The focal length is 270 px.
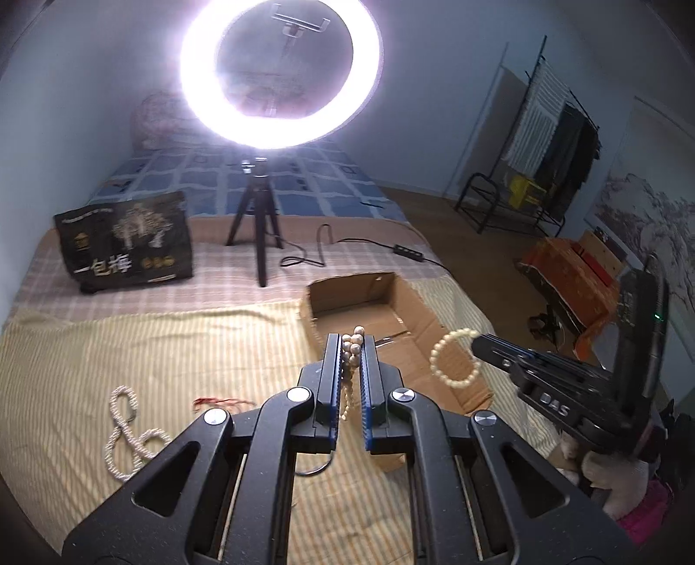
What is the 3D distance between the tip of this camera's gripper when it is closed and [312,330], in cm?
19.5

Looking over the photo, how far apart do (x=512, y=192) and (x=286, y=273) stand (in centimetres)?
215.3

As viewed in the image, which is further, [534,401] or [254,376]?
[254,376]

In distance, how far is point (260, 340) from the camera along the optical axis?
34.5 cm

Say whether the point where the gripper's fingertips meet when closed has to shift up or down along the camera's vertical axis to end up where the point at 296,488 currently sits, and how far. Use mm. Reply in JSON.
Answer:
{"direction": "down", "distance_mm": 190}

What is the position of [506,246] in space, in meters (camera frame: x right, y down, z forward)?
(1.214, -0.221, 1.796)

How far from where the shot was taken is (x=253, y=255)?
0.477 m

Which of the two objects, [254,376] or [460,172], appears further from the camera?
[460,172]

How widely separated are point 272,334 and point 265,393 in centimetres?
9.0

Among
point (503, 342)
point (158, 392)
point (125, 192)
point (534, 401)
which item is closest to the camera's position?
point (534, 401)

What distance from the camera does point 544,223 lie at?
2.599m

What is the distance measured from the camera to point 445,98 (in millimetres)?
1550

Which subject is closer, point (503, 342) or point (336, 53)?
point (503, 342)

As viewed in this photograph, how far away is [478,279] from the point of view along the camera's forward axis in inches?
51.88

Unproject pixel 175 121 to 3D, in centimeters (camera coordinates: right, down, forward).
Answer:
(-67.6, -60.1, 75.5)

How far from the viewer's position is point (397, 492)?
229mm

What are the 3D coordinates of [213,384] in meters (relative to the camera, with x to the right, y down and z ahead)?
(-0.163, 0.133, 0.275)

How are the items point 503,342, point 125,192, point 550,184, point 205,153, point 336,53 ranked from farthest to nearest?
point 550,184 > point 205,153 > point 125,192 > point 336,53 > point 503,342

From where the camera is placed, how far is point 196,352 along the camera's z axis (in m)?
0.299

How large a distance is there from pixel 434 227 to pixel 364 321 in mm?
1397

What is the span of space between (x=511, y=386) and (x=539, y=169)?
228.6 cm

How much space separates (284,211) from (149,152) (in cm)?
72.5

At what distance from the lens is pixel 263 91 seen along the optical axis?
10.73 inches

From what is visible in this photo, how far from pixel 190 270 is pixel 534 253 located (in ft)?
5.951

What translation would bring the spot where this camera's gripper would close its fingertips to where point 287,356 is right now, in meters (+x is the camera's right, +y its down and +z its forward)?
(-0.081, 0.073, 0.209)

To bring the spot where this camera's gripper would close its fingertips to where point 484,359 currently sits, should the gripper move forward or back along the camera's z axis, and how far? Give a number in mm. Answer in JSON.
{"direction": "forward", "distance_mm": 57}

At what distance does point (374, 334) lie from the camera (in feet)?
1.312
